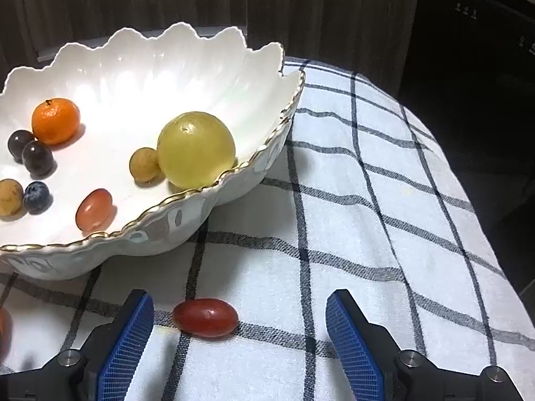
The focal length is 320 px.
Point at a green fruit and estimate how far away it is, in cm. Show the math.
Location: (196, 147)
Endpoints: (162, 170), (226, 128)
Size in the image = √((226 − 162)² + (170 − 128)²) = 77 px
Real size ≈ 4.5 cm
Distance from the camera = focal length × real size ÷ size in the image = 320 × 4.5 ÷ 77 = 18.7 cm
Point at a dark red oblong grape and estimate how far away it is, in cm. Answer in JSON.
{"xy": [210, 317], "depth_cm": 13.6}
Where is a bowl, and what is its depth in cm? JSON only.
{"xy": [132, 84], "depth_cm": 29.1}
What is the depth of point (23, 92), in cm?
24.8
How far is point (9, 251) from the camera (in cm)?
9.2
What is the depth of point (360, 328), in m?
0.09
